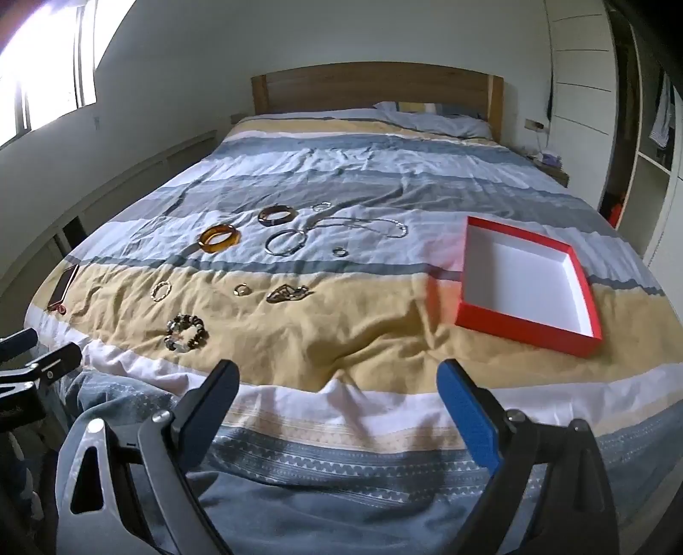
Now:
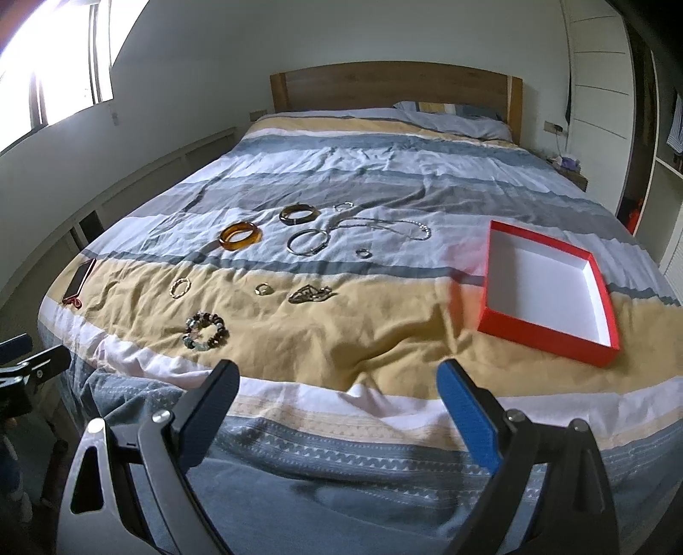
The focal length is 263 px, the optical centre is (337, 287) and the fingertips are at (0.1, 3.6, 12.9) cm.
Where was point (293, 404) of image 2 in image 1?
[270, 410]
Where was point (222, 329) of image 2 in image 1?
[202, 330]
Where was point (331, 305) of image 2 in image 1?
[308, 303]
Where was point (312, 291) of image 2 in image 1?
[289, 290]
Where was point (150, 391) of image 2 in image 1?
[135, 393]
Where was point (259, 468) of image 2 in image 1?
[239, 475]
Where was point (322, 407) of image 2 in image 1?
[299, 413]
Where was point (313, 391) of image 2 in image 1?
[290, 395]
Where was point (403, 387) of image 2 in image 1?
[380, 382]
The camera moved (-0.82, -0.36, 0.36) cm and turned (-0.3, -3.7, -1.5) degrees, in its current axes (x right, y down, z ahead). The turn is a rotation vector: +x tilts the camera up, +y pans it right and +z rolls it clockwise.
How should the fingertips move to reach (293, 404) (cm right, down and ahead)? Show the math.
In image 1: (270, 410)
Lens distortion: too large to triangulate
Depth ≈ 20.1 cm
Right of the camera ≈ -3.7 cm
Down from the camera ≈ 9.7 cm
Offset = (right, down, depth) - fingertips = (-3.7, 9.7, 20.1) - (0.1, 3.6, 12.9) = (-3.8, 6.1, 7.2) cm
Would the fingertips close on that exact spot? no
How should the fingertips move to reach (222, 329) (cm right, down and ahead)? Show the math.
In image 1: (202, 330)
Lens distortion: too large to triangulate
Depth ≈ 27.9 cm
Right of the camera ≈ -13.3 cm
Down from the camera ≈ 4.9 cm
Offset = (right, down, depth) - fingertips = (-13.3, 4.9, 27.9) - (0.1, 3.6, 12.9) = (-13.4, 1.3, 15.0) cm
Would the fingertips close on that exact spot? no
